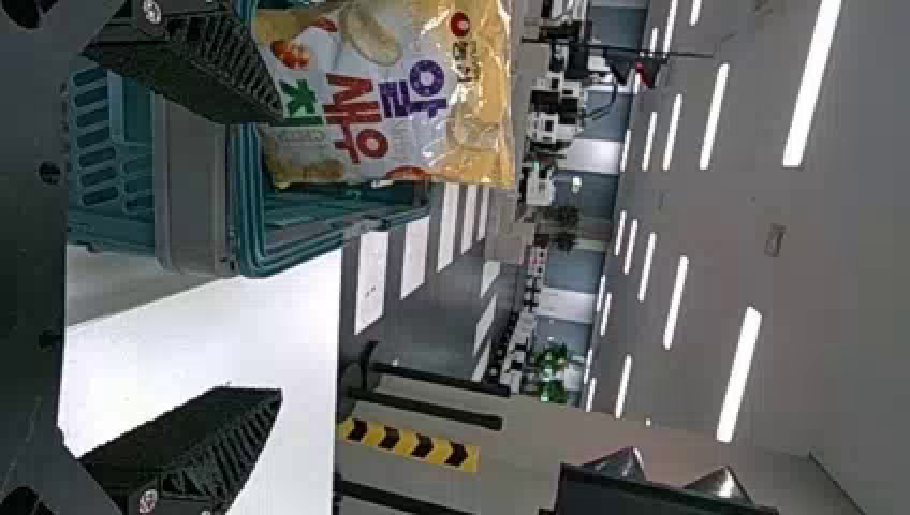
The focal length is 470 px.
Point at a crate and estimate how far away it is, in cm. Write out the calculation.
Pixel: (174, 198)
Edge pixels: (203, 273), (254, 129)
Size in the image = √((254 - 203)² + (273 - 129)²) = 153 px
Actual size ≈ 6.8 cm
Depth = focal length × actual size / size in the image = 470 × 6.8 / 153 = 20.9 cm
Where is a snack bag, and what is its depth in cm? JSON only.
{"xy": [389, 67], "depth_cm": 35.6}
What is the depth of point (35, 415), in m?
0.112
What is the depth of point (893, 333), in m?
2.272
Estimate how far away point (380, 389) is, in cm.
308.4
